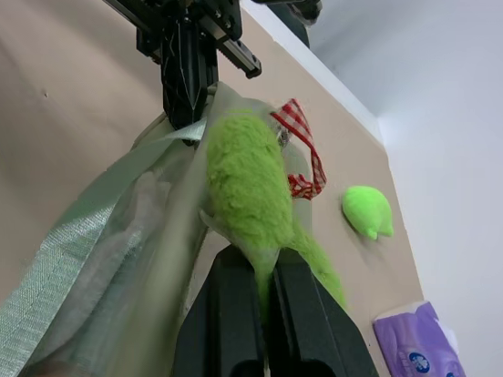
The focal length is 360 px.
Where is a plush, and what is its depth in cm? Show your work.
Pixel: (241, 188)
Edge pixels: (226, 236), (293, 207)
Size in pixels = sqrt((293 - 226)^2 + (236 - 207)^2) = 73 px
Real size ≈ 1.8 cm
Distance from the camera = focal length * real size / size in pixels = 360 * 1.8 / 73 = 8.9 cm
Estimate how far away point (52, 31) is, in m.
0.320
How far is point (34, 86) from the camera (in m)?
0.281
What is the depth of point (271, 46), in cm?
66.7
